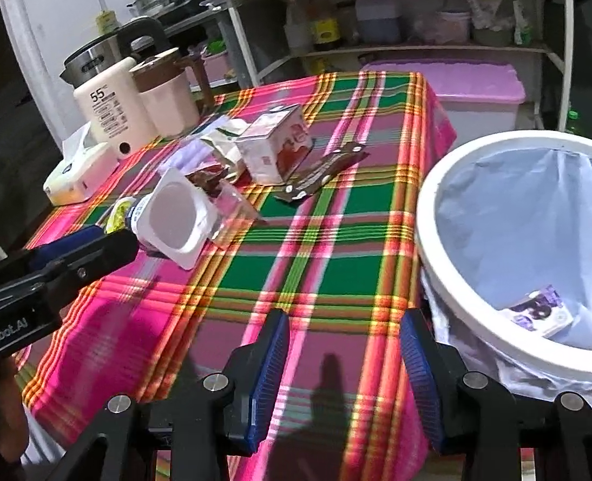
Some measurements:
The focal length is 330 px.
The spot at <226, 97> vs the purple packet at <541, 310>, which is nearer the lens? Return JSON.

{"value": "purple packet at <541, 310>"}

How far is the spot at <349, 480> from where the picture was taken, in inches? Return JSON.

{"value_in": 4.7}

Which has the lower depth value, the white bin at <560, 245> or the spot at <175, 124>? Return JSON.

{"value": "white bin at <560, 245>"}

